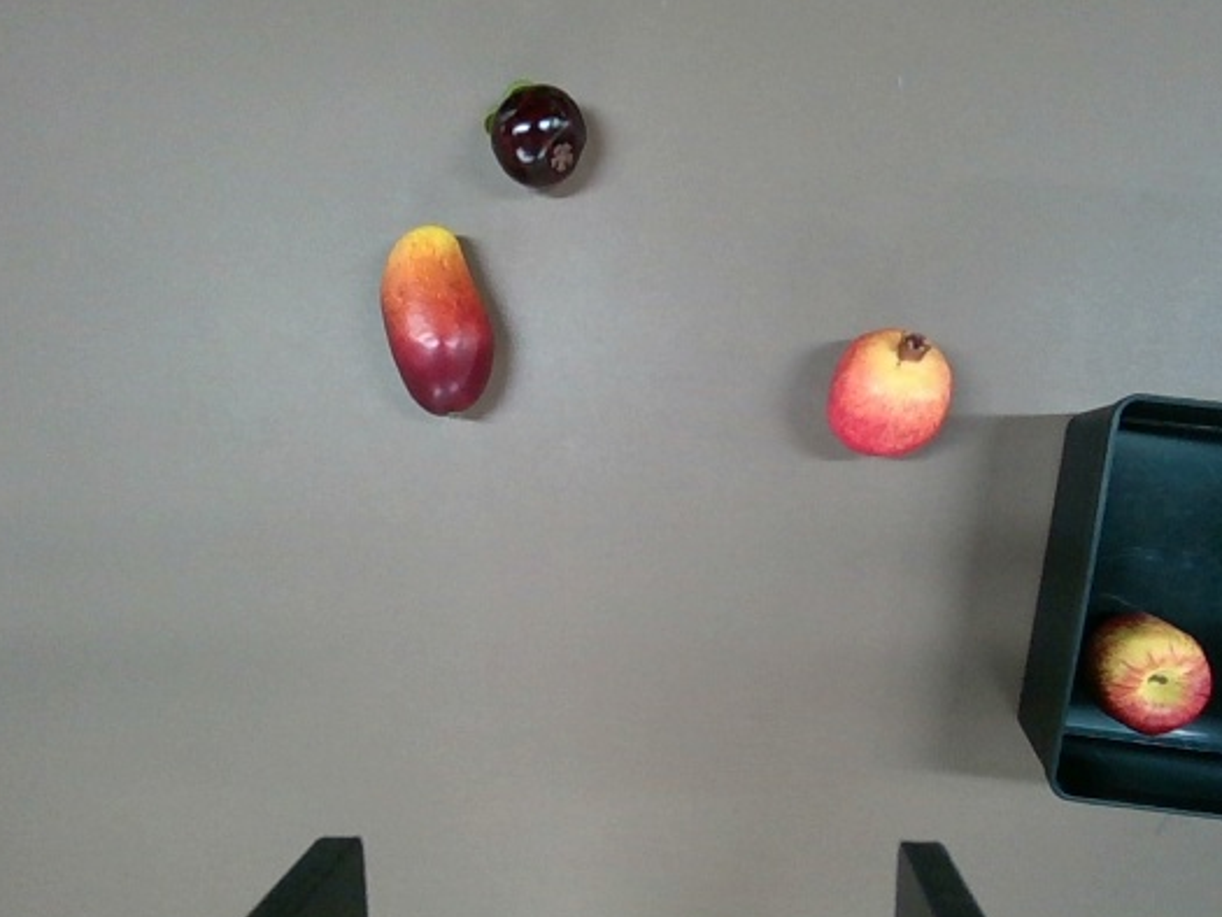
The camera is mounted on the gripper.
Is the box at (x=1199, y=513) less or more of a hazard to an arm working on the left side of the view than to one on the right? less
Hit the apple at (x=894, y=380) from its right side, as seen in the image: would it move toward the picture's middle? yes
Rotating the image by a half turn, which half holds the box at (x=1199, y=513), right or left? left
